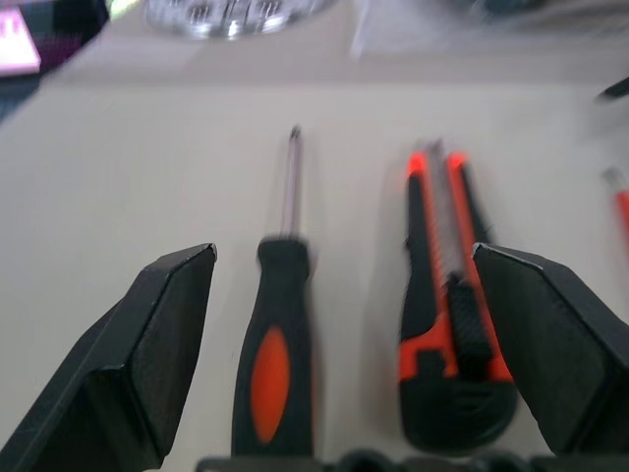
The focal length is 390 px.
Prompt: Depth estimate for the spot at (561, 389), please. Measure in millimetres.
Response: 68

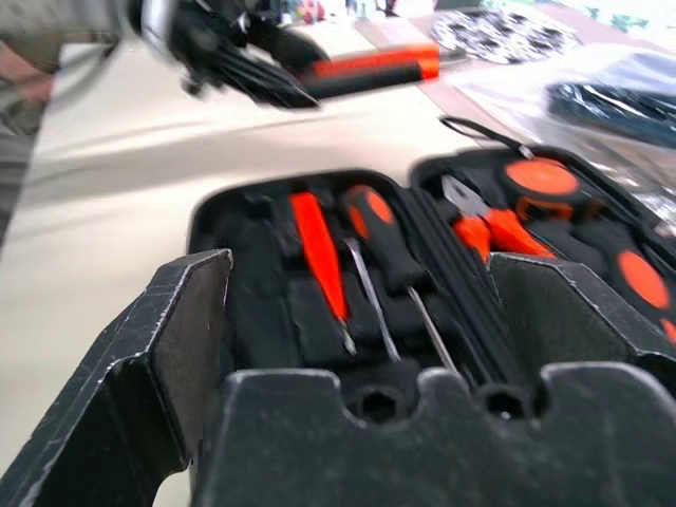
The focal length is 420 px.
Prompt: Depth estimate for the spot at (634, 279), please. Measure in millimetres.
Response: 232

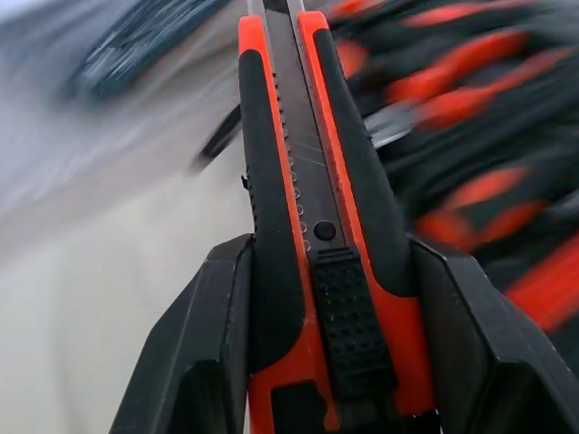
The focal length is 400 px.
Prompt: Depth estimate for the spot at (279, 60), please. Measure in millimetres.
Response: 130

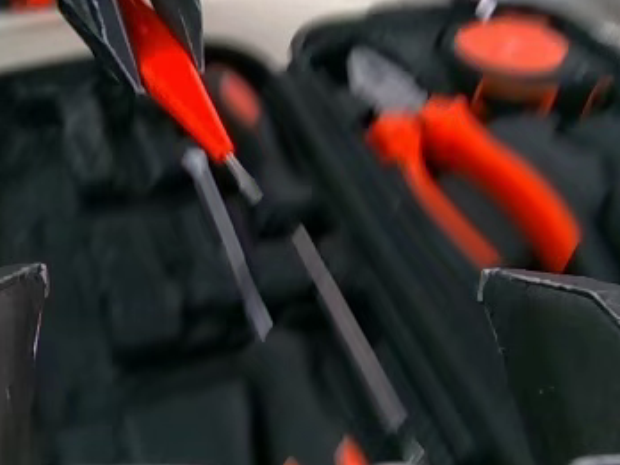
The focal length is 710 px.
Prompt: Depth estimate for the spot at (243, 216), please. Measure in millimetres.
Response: 242

